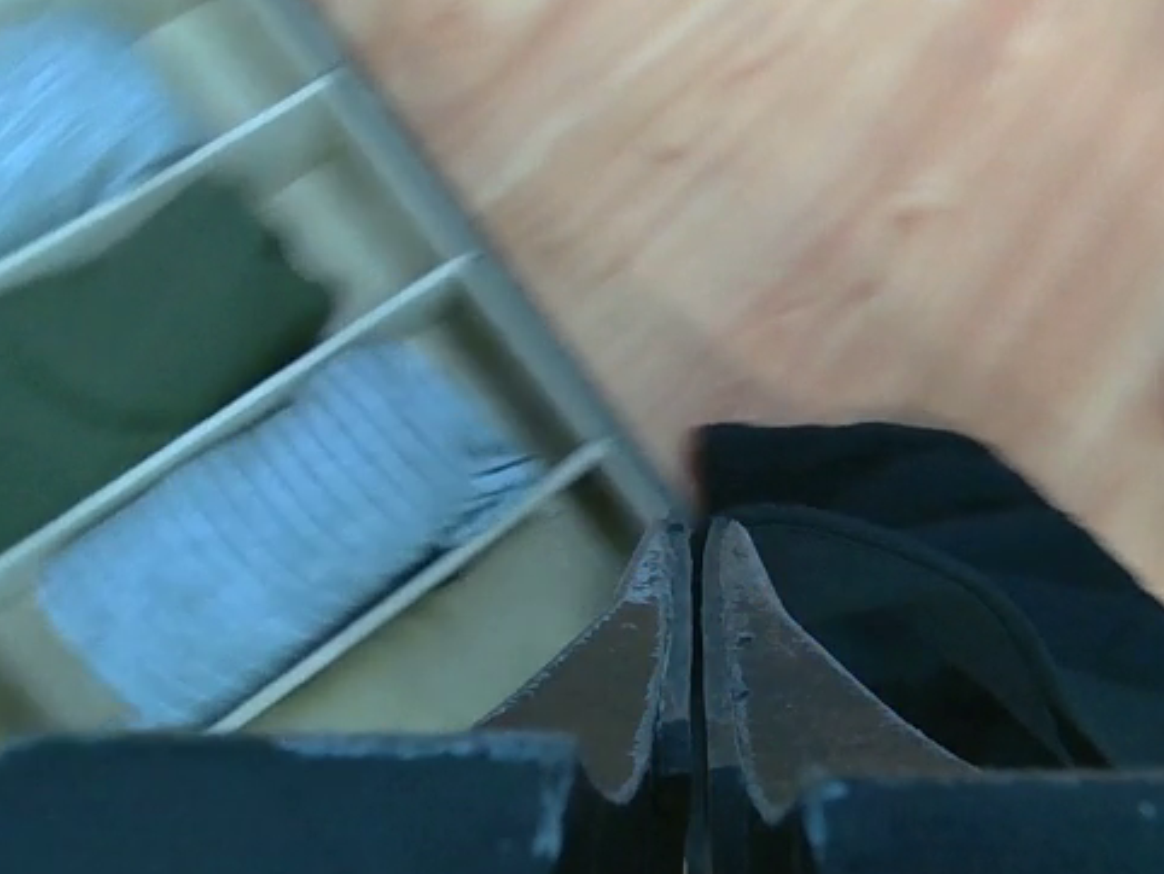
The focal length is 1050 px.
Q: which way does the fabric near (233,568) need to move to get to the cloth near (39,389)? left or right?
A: left
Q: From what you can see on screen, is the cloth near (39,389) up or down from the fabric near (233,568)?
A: up
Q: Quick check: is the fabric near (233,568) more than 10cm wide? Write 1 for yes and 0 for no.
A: 0
